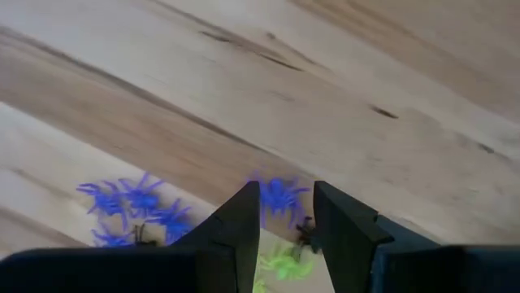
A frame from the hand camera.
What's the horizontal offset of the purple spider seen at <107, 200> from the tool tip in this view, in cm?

left by 10.2 centimetres

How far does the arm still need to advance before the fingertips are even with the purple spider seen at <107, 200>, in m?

0.034 metres

